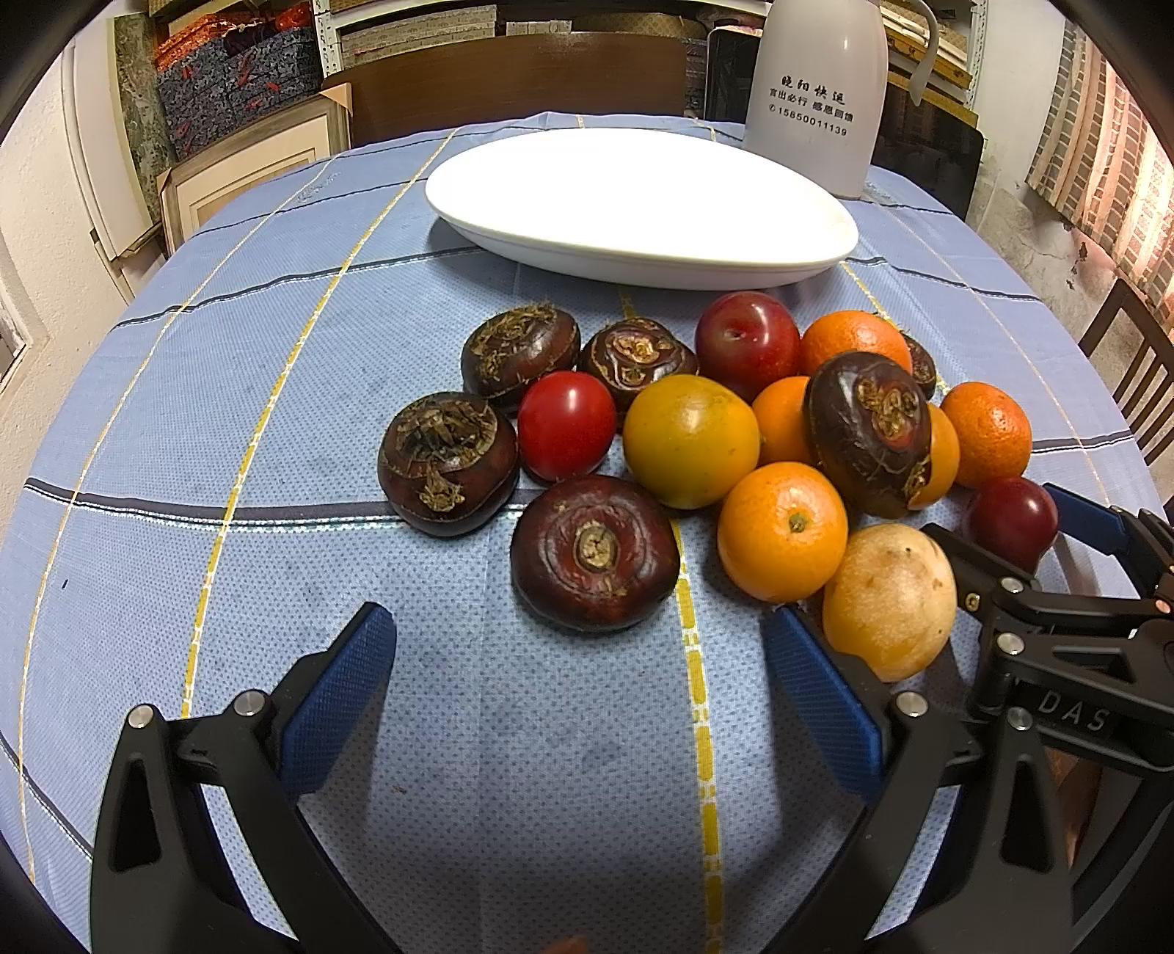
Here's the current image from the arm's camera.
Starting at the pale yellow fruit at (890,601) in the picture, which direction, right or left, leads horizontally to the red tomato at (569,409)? left
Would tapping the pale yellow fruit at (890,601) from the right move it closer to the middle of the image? yes
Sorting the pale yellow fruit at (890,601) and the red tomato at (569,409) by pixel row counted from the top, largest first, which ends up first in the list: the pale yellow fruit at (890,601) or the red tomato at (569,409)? the pale yellow fruit
